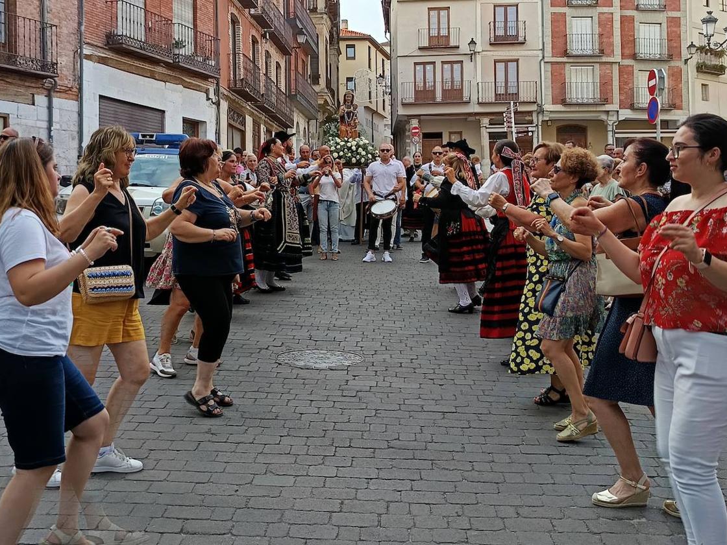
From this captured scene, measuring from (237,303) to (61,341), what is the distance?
769 centimetres

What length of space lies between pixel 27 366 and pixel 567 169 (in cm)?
340

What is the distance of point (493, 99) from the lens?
51.3 metres

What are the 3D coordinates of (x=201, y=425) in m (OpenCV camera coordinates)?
(-1.05, 1.00, 5.59)

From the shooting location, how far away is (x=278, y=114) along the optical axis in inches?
1460

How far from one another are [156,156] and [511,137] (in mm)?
6117

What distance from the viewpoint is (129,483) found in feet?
14.8

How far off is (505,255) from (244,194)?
2403 mm

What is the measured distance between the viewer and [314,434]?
5445mm

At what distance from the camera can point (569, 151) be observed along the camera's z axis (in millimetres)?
5344

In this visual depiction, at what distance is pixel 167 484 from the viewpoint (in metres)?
4.48

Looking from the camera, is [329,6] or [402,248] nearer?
[402,248]

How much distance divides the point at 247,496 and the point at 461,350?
14.2 ft

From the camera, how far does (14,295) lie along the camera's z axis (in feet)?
10.4

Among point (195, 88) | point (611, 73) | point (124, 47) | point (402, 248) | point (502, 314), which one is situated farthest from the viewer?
point (611, 73)

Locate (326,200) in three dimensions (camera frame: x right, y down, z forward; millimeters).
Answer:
(-698, -1366, 16344)

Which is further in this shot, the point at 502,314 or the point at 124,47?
the point at 124,47

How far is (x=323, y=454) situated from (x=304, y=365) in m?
2.49

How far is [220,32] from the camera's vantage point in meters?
29.4

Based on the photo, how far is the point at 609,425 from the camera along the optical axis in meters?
4.31

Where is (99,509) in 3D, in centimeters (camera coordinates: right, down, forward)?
(-125, 112, 407)

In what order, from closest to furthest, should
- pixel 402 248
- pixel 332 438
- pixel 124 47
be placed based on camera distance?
pixel 332 438, pixel 402 248, pixel 124 47

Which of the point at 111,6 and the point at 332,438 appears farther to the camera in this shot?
the point at 111,6
